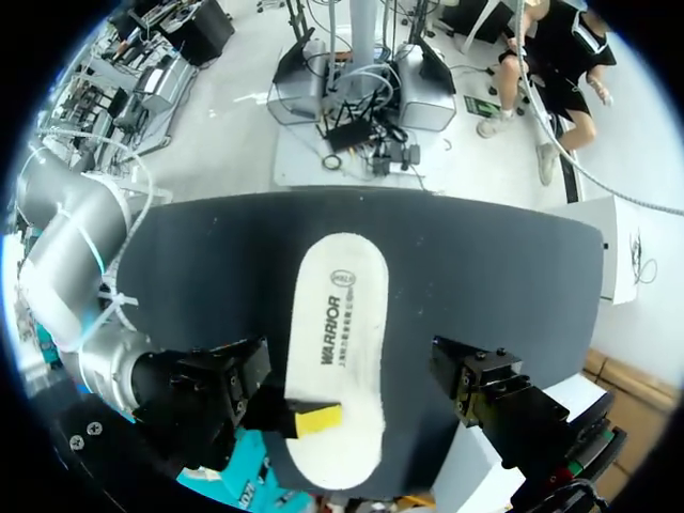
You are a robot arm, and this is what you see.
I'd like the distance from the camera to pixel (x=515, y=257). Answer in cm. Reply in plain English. Somewhere near 29.1 centimetres.
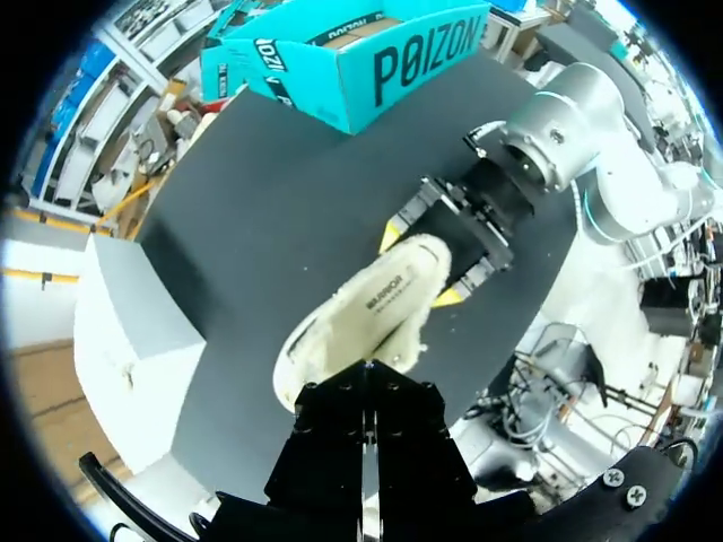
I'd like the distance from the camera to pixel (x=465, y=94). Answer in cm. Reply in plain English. Somewhere near 30.4 centimetres.
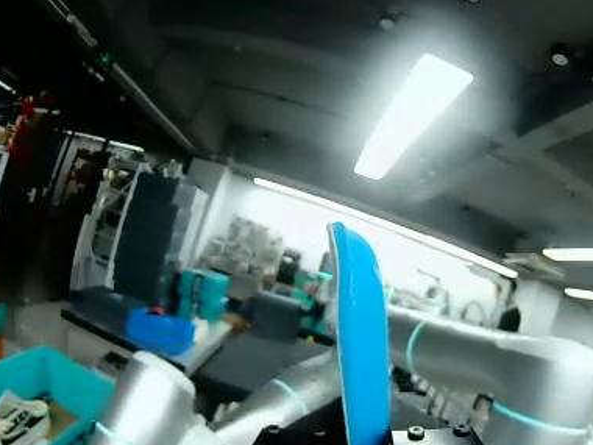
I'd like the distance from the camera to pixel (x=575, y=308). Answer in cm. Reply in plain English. Somewhere near 492.4 centimetres.
